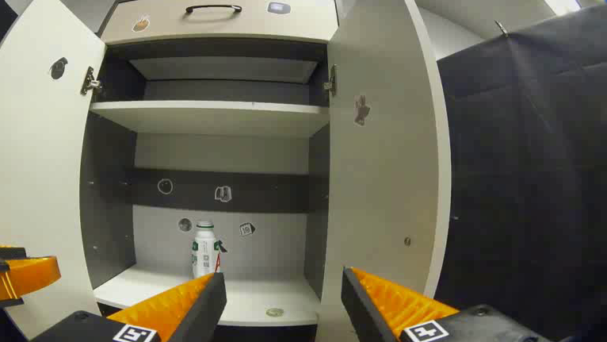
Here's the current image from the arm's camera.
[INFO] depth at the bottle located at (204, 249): 47.7 centimetres.
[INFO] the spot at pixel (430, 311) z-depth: 8.8 centimetres.
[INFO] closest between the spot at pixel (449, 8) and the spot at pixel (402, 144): The spot at pixel (402, 144).
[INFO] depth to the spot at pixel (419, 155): 20.1 centimetres.
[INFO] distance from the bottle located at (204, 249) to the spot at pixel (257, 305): 17.6 centimetres.
